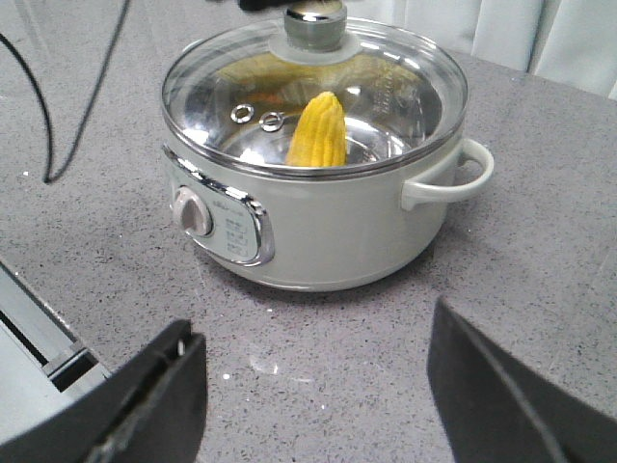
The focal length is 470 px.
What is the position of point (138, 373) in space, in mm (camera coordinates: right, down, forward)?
(-30, 28, 87)

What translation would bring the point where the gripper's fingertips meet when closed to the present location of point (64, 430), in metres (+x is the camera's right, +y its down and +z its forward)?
(-0.038, -0.001, -0.046)

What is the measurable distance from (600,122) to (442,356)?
0.60 meters

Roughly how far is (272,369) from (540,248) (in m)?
0.27

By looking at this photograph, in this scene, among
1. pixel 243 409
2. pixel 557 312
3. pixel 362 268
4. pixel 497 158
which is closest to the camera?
pixel 243 409

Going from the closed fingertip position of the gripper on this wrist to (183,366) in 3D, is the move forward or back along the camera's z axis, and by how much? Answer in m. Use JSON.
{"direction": "back", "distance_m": 0.017}

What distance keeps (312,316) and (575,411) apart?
31.6cm

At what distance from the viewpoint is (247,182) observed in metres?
0.31

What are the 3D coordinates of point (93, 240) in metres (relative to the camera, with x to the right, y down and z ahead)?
(-0.196, 0.019, 0.444)

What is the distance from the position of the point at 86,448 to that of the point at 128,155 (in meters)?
0.51

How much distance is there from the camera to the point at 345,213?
1.029 feet

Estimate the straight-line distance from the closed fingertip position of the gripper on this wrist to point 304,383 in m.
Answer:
0.24

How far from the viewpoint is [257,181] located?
11.94 inches

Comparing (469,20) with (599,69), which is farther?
(469,20)

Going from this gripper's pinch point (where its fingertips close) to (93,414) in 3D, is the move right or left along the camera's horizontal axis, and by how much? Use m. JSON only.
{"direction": "left", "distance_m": 0.036}

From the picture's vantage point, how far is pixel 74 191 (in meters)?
0.49

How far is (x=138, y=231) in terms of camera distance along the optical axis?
0.45 m

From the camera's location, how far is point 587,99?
24.36 inches

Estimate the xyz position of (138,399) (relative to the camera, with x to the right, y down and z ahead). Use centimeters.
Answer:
(-2.8, 3.0, 8.0)

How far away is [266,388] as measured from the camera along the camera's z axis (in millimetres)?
340

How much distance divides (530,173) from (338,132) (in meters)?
0.24

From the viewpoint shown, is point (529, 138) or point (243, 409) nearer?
point (243, 409)

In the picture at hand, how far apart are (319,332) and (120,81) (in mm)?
482

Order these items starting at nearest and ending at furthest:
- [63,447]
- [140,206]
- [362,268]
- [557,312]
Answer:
1. [63,447]
2. [362,268]
3. [557,312]
4. [140,206]

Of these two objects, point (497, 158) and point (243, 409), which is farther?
point (497, 158)

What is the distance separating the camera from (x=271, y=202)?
1.013ft

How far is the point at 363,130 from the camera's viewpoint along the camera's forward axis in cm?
47.2
